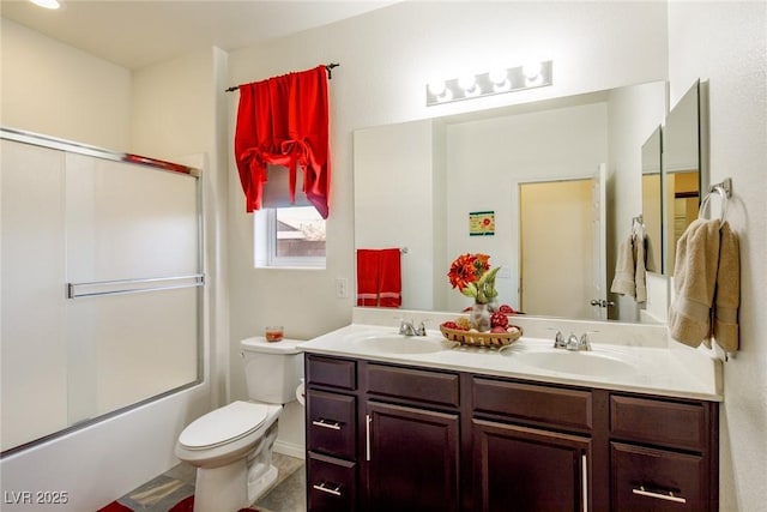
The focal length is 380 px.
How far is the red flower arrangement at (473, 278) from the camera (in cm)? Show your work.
Endpoints: (447, 272), (498, 272)
Physical span ≈ 24.9 cm
Span in the image = 498 - 447 = 51 px
Depth = focal length · physical span / span in the image = 380 · 24.9 / 51 = 185.5 cm
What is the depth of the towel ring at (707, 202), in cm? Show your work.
Endpoints: (717, 186), (710, 219)
Physical span ≈ 9.7 cm
Span in the image = √((717 - 710)² + (219 - 186)²) = 34 px
Depth = focal length · physical span / span in the image = 380 · 9.7 / 34 = 108.4 cm
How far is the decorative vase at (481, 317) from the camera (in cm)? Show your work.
Endpoints: (480, 303), (480, 332)
Physical span ≈ 13.3 cm
Span in the image = 332 - 303 = 29 px
Depth = focal length · physical span / span in the image = 380 · 13.3 / 29 = 174.3 cm
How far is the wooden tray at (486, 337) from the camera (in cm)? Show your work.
Endpoints: (441, 333), (522, 334)
Physical span ≈ 35.7 cm
Span in the image = √((522 - 441)² + (334 - 333)²) = 81 px
Depth = focal length · physical span / span in the image = 380 · 35.7 / 81 = 167.5 cm
